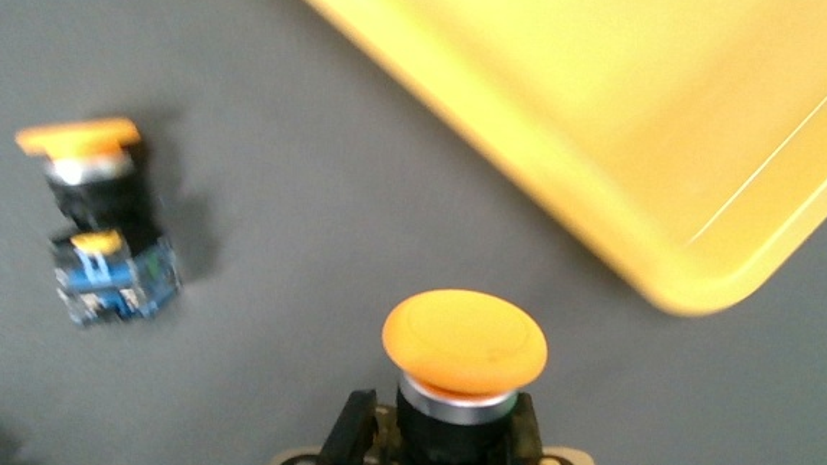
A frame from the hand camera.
Can you estimate how wide the yellow-capped button at <463, 341> actually is (centimeters)? No need to be exact.
4 cm
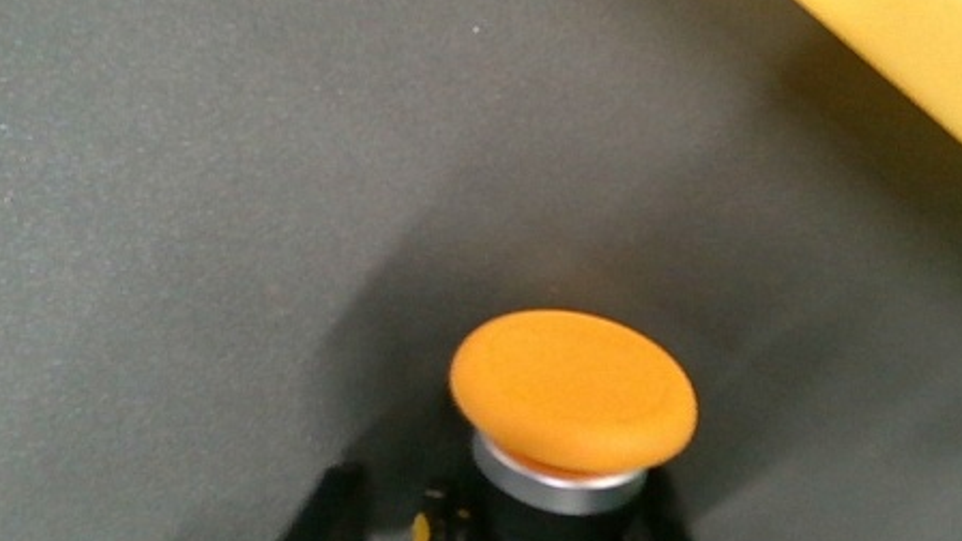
Can you estimate how wide the orange-yellow button actually is (centimeters)? No need to be exact.
4 cm
